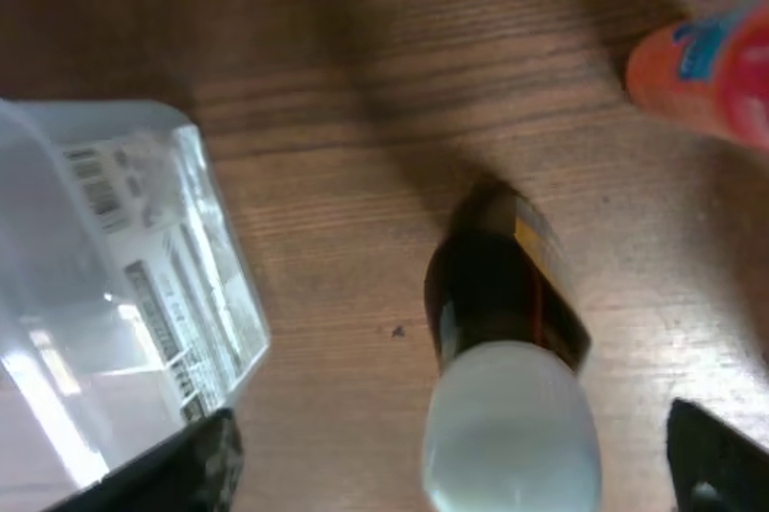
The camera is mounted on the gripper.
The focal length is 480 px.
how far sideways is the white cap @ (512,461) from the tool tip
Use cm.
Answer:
Right: 1.2cm
